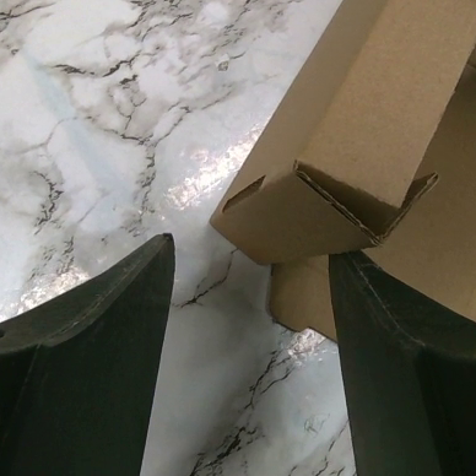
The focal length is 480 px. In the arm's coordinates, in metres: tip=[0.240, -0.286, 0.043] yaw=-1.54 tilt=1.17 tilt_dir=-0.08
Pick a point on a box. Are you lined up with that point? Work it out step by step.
Box: at (385, 153)
Spot straight below the gripper: (250, 248)
Gap right in the image ~ 0.016 m
Gap up in the image ~ 0.012 m
Image right, in the arm's axes = (cos(yaw), sin(yaw)) = (cos(-1.54), sin(-1.54)) = (0.031, -1.000)
Image up, in the arm's axes = (-sin(yaw), cos(yaw)) = (1.000, 0.031)
Move = gap right * image right + gap up * image up = 0.016 * (0.031, -1.000) + 0.012 * (1.000, 0.031) = (0.012, -0.016) m
New position = tip + move = (0.240, -0.286) + (0.012, -0.016) = (0.252, -0.302) m
Length of the move = sqrt(0.012**2 + (-0.016)**2) = 0.02000 m
Lined up (within 0.02 m)? 0.02000 >= 0.02, so no
